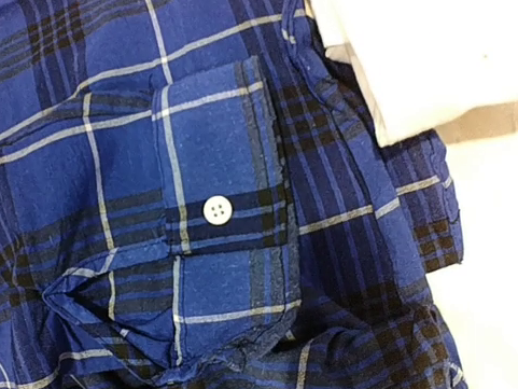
[request] Relative to the photo, should the white button be pushed down or up so it arrives at the fabric located at 50,146?
[reply] Up
[request] Quick one: the white button wider than 1in? True or false?
[reply] False
[request] For the white button to end up at the fabric located at 50,146, does it shift right or left?
[reply] Left
